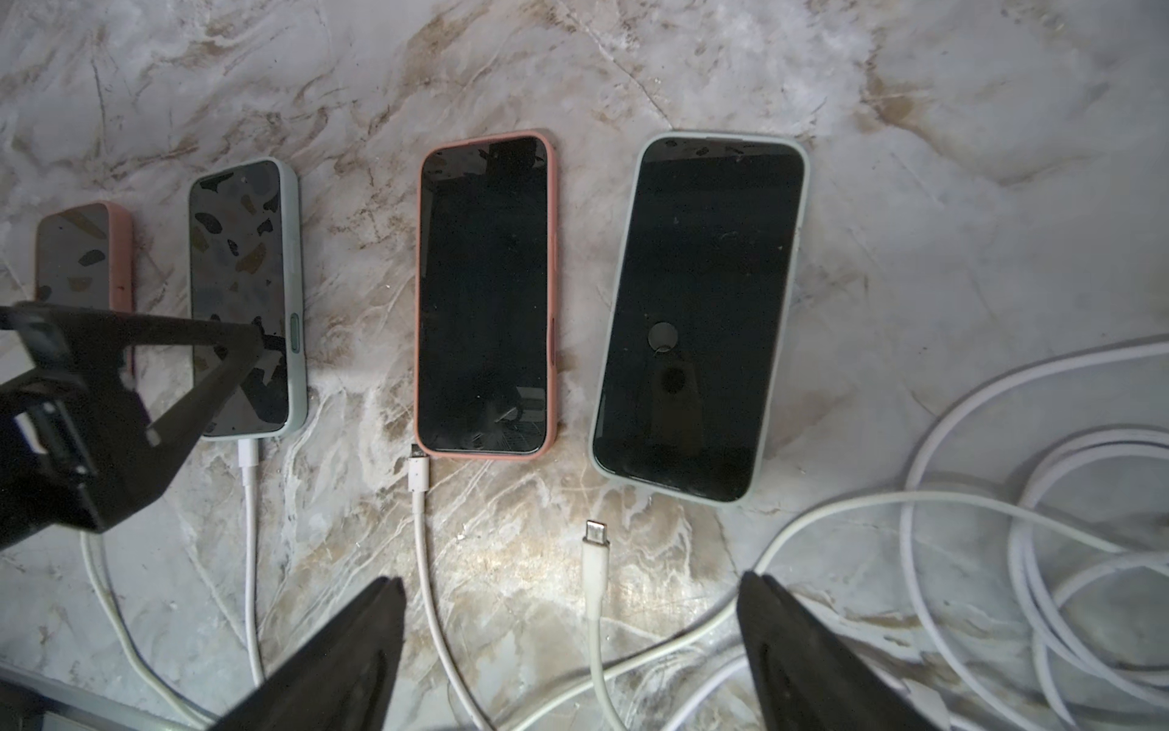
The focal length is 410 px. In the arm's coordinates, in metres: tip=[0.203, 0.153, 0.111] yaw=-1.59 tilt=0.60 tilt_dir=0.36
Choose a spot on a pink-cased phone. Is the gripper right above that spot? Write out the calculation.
Pink-cased phone: pixel (525, 133)
Going straight down, the gripper lands at: (630, 499)
Offset right in the image ≈ -0.047 m
Offset up in the image ≈ 0.163 m
Image right, in the arm's axes = (cos(yaw), sin(yaw)) = (cos(-1.59), sin(-1.59)) = (-0.019, -1.000)
Image up, in the arm's axes = (-sin(yaw), cos(yaw)) = (1.000, -0.019)
Move = offset right × image right + offset up × image up = -0.047 × (-0.019, -1.000) + 0.163 × (1.000, -0.019) = (0.164, 0.044) m
New position = tip + move = (0.203, 0.153) + (0.164, 0.044) = (0.367, 0.197) m
Length of the move = √(0.164² + 0.044²) = 0.170 m
Lined up (within 0.02 m)? 0.170 ≥ 0.02, so no
